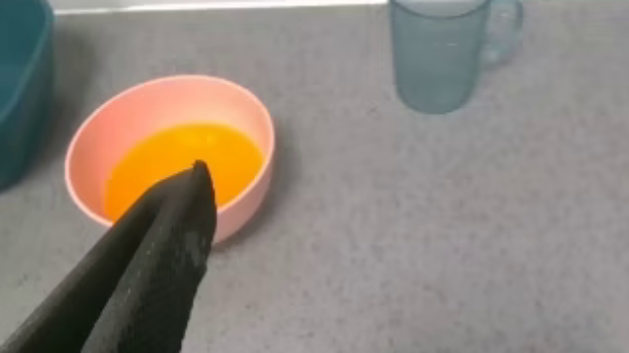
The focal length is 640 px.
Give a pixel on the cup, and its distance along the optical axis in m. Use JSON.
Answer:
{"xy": [438, 32], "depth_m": 0.491}

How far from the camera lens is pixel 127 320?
0.290 ft

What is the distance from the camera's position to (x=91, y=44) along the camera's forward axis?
683mm

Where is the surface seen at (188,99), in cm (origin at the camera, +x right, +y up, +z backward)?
(-9.7, 5.9, -52.7)

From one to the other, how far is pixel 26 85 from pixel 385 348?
1.113 ft

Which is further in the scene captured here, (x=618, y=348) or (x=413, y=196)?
(x=413, y=196)

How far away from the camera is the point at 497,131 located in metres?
0.55

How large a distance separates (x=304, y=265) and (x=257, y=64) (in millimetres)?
237

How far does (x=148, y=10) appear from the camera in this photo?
2.333 ft

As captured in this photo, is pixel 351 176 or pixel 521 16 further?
pixel 521 16

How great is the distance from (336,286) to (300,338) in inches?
1.85

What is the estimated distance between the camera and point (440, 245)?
0.48 m

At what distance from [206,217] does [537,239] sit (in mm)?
404

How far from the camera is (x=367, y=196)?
0.52 meters

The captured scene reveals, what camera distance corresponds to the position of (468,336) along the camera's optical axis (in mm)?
431

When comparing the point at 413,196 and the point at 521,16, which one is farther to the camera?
the point at 521,16

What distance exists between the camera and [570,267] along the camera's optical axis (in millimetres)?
456

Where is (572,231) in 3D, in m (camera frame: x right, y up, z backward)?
(0.200, -0.042, -0.475)
